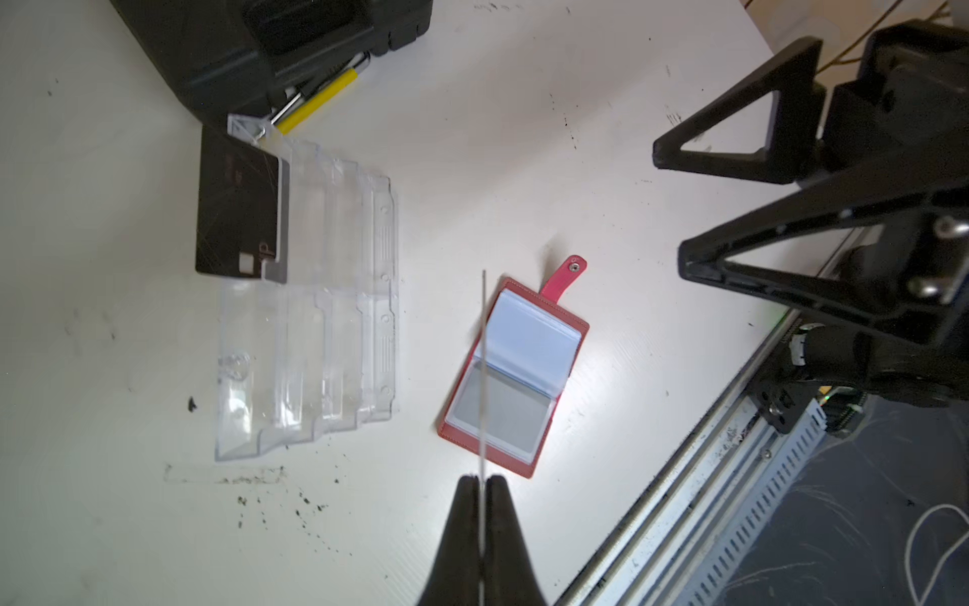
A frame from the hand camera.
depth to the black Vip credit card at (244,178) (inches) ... 8.8
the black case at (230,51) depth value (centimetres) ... 25.0
